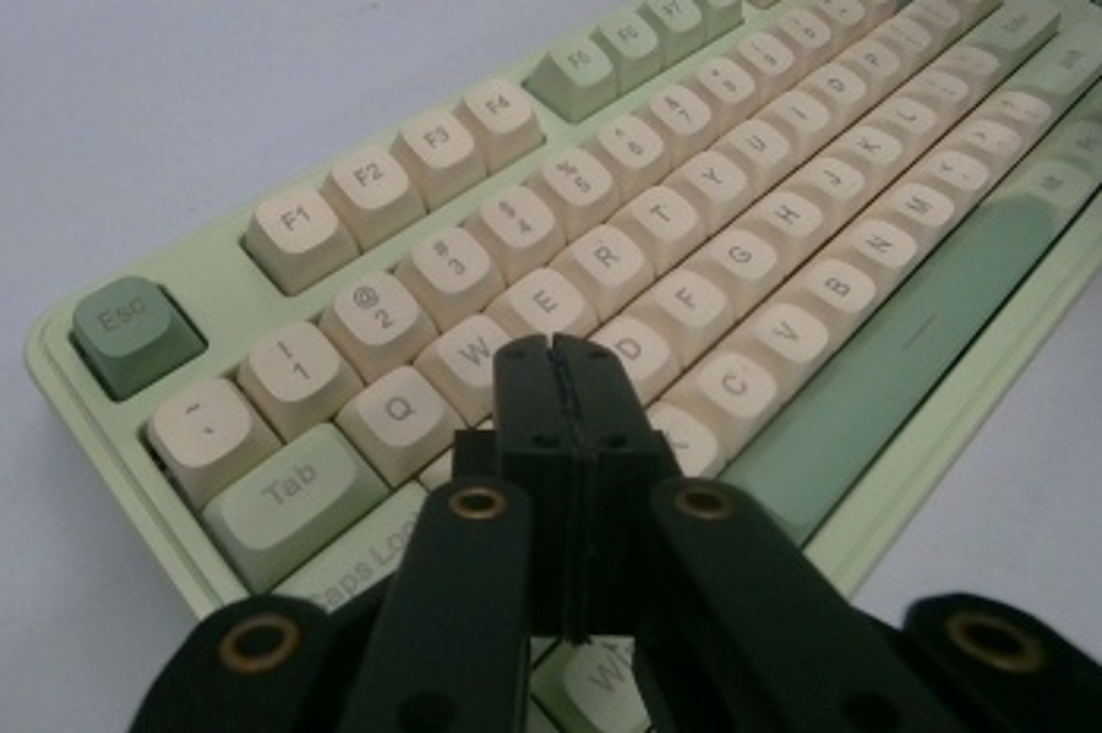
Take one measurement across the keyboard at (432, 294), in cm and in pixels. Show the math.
Physical span ≈ 23.6 cm
Edge pixels: (56, 308), (1094, 270)
Span in the image = √((1094 − 56)² + (308 − 270)²) = 1039 px
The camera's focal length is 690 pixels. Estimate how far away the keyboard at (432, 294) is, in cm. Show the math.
Depth = focal length × physical span / span in the image = 690 × 23.6 / 1039 = 15.7 cm
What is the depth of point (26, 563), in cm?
13.8
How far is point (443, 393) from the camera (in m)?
0.131
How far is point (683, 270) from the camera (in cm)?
15.1
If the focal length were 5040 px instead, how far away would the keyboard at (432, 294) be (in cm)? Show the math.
Depth = focal length × physical span / span in the image = 5040 × 23.6 / 1039 = 114.5 cm
